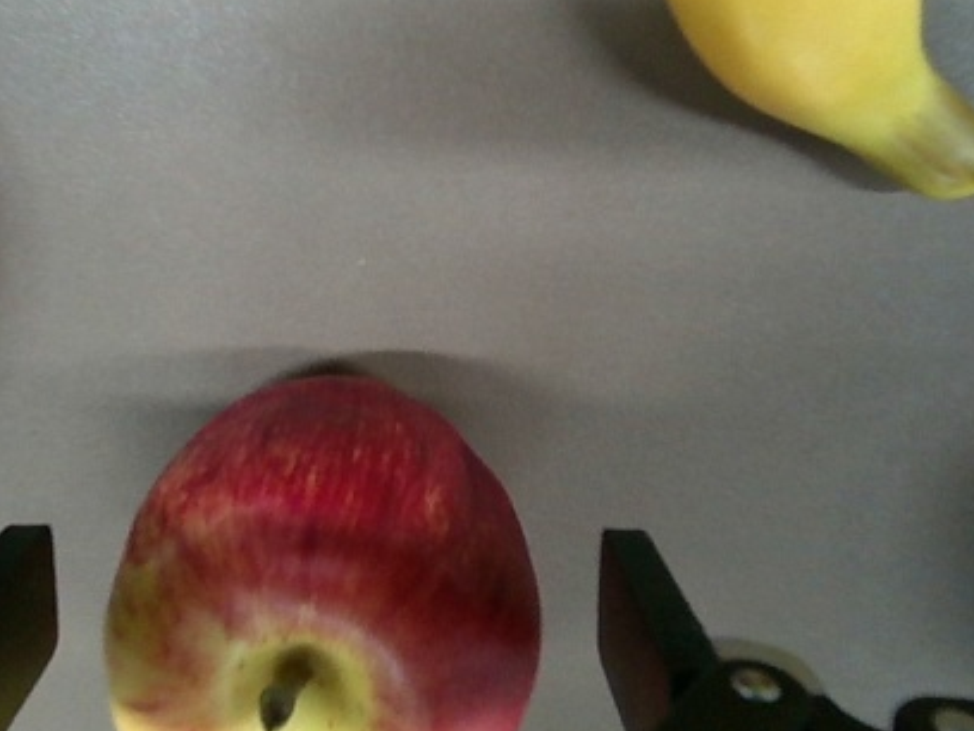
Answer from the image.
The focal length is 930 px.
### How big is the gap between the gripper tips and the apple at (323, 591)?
0.034 m.

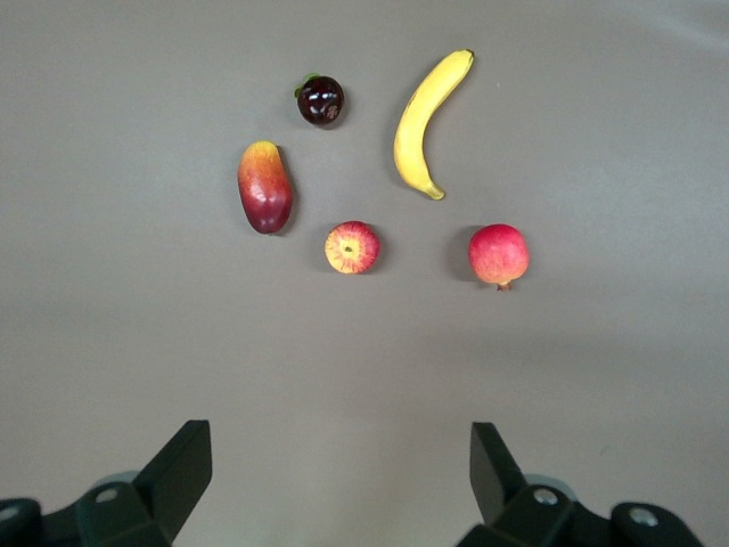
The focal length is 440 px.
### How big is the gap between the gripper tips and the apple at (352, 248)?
0.409 m.

